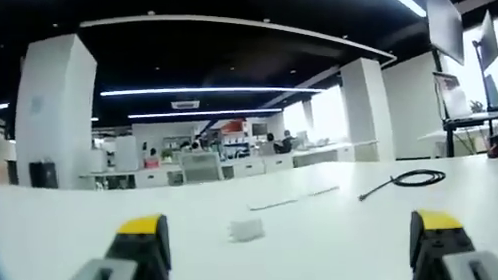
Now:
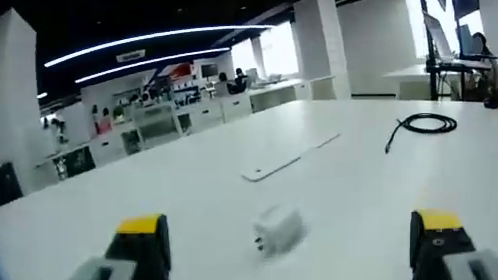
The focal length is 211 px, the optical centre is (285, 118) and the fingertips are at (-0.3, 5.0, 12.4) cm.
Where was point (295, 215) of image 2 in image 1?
[259, 221]
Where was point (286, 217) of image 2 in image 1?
[252, 219]
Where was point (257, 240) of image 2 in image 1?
[232, 232]
